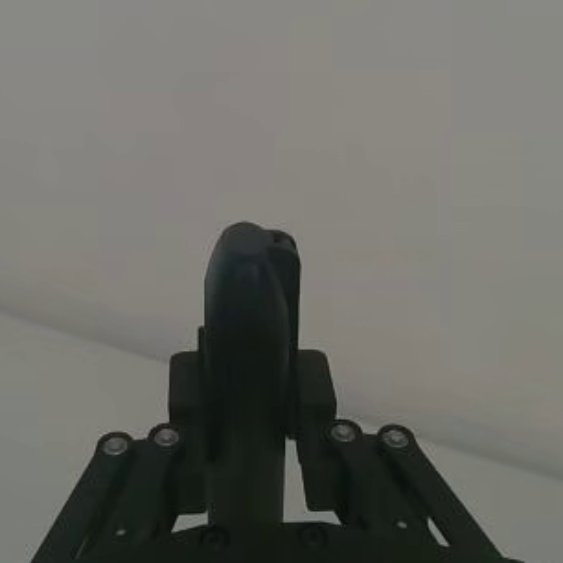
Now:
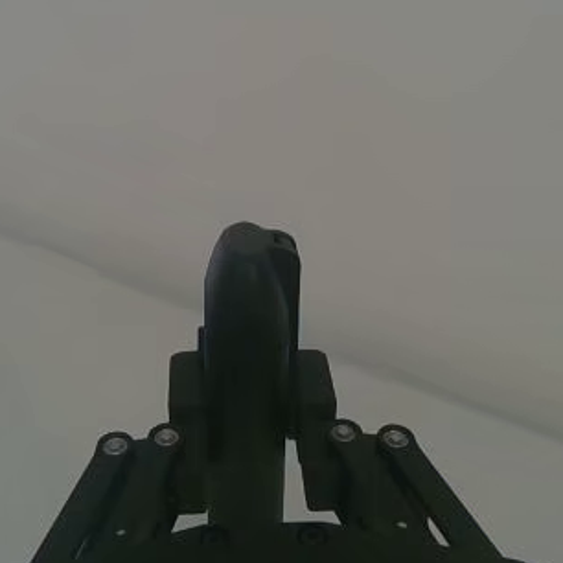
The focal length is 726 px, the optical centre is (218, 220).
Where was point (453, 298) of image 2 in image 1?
[342, 327]
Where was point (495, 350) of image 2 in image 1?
[380, 369]
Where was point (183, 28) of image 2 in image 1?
[96, 97]
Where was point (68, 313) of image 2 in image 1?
[0, 360]
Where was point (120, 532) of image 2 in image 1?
on the gripper
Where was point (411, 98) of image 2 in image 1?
[297, 158]
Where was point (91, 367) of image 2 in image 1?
[25, 408]
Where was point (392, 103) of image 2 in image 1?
[282, 162]
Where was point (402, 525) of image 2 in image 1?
on the gripper
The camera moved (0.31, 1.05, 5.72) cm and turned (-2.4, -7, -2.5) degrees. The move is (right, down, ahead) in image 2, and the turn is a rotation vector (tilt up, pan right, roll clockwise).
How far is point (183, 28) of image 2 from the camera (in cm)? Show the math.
Match in image 1: (96, 97)
Lens distortion: small
Without the rotation = (96, 97) rotated by (2.4, 7, 2.5) degrees = (191, 64)
Disparity in y = 64 - 28 = 36 px
Pixels from centre = 64 - 220 = -156 px
Depth = (focal length * move down - pixels from centre * move ahead) / disparity = (726 * 1.05 - (-156) * 5.72) / 36 = (762.3 - (-892.32)) / 36 = 1654.62 / 36 = 46.0 cm
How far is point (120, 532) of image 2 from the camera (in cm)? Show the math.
Match in image 1: it moves with the camera, so can't triangulate
Estimated depth ~ 12.4 cm
